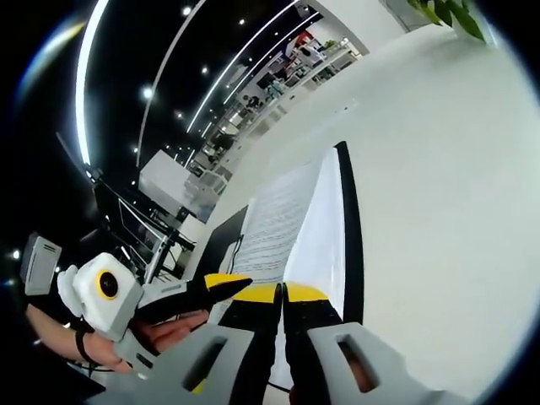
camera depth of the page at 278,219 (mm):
266
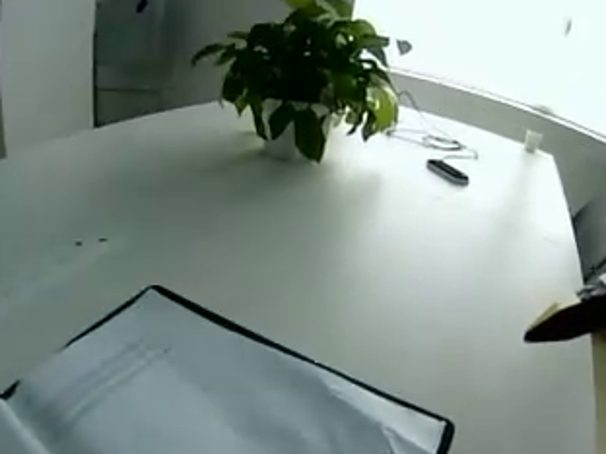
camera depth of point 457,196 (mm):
767
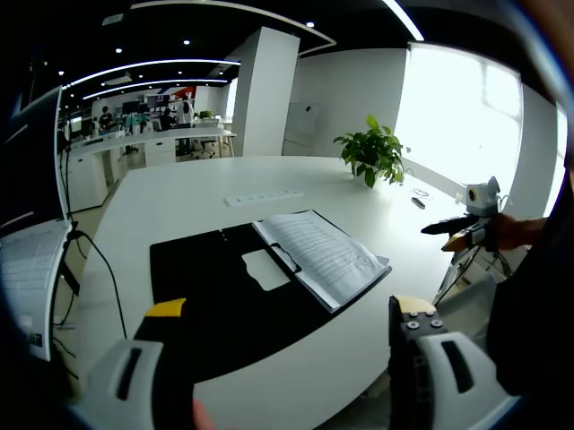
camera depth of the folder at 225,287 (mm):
306
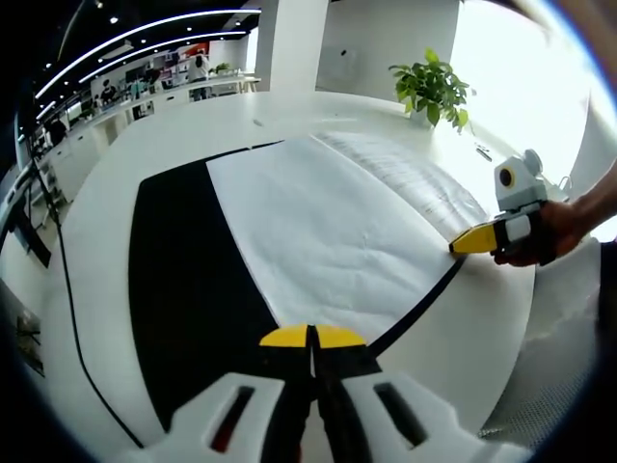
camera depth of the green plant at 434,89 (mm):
540
